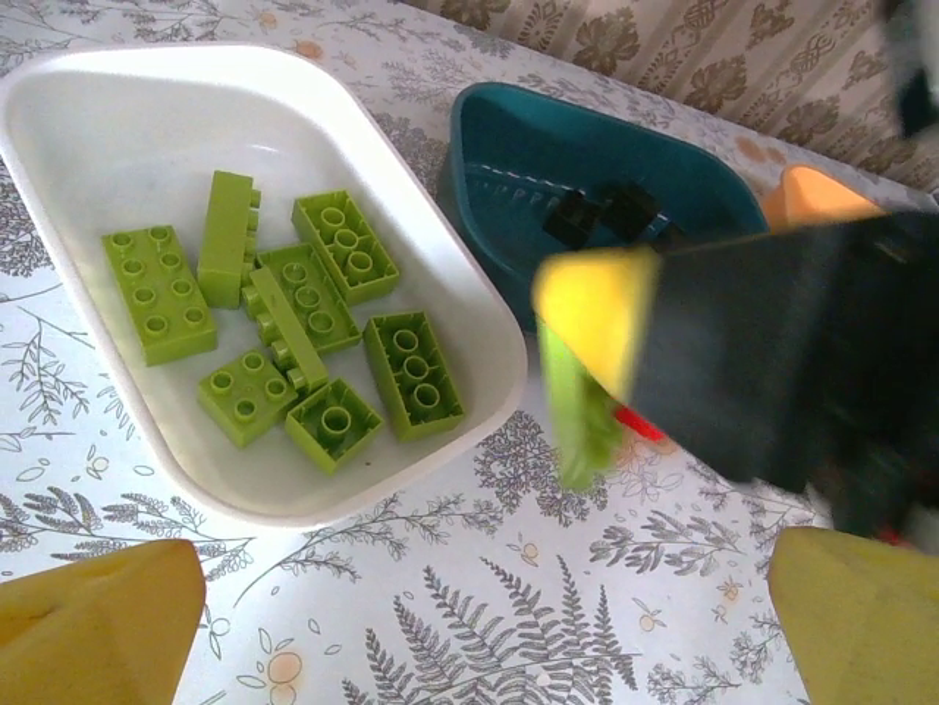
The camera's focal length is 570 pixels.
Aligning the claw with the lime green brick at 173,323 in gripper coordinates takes 14 centimeters left and 3 centimeters down.
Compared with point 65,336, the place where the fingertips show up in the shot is lower.
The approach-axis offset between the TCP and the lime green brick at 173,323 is 17 centimeters.
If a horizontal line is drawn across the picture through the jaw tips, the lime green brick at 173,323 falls above it.
